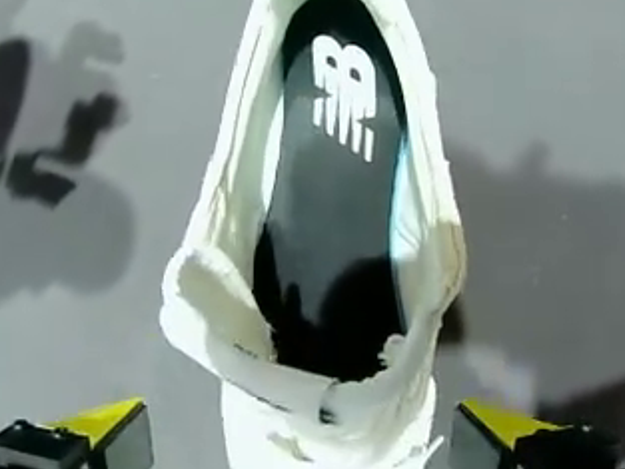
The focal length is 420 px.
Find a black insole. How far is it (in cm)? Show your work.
Pixel: (326, 186)
Opposite edges: (275, 184), (393, 186)
Size in pixels = sqrt((393 - 275)^2 + (186 - 184)^2) = 118 px
Actual size: about 5.6 cm
Distance from the camera = focal length * actual size / size in pixels = 420 * 5.6 / 118 = 19.9 cm
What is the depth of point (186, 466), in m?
0.241
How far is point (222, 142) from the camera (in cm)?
15.1
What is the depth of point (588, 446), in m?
0.064
